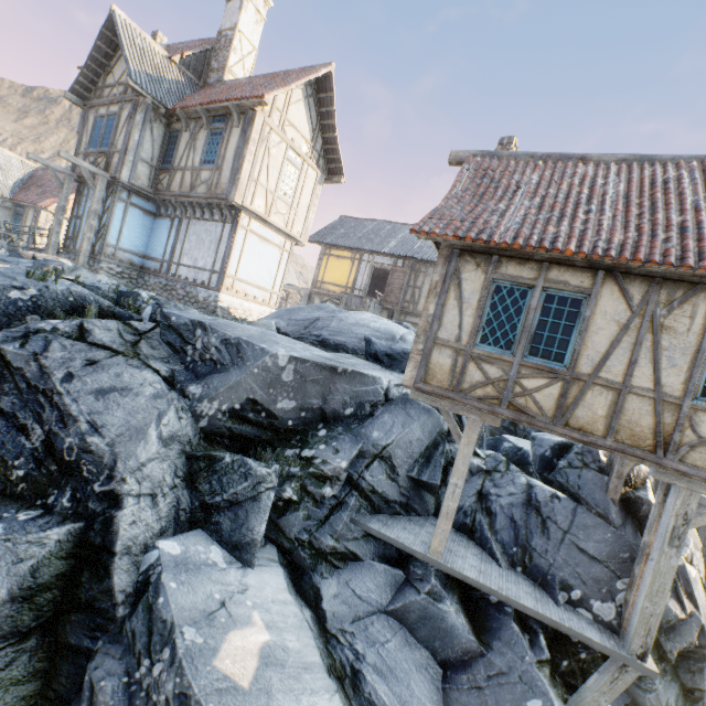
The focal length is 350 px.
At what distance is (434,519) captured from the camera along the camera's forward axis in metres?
8.55

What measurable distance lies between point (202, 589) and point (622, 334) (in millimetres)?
7846

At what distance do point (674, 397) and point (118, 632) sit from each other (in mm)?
8992

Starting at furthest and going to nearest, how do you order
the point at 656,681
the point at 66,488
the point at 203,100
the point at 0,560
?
the point at 203,100 → the point at 656,681 → the point at 66,488 → the point at 0,560

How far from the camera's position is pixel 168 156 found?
13.4 metres

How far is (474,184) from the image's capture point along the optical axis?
8.08 metres

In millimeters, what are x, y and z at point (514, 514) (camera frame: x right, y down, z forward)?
(3648, 3648, 7969)

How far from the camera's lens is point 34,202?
69.9ft

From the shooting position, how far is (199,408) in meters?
6.84

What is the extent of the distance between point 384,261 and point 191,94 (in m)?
11.8

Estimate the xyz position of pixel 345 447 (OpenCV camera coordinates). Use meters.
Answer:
(-0.16, 2.04, 7.64)

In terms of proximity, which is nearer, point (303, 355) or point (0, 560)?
point (0, 560)

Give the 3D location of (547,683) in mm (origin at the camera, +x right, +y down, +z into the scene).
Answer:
(3081, 5228, 5586)

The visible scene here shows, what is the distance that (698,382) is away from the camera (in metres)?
5.40

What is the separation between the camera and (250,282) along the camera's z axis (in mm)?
13266

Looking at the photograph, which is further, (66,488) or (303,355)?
(303,355)

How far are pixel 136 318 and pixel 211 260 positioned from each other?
239 inches

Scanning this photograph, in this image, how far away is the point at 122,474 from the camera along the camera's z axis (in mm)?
5539

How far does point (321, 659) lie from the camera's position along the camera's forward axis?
615 cm

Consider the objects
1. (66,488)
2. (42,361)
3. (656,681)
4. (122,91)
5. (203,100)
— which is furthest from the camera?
(122,91)

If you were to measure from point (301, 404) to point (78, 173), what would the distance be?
47.4ft

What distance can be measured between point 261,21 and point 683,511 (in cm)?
2285
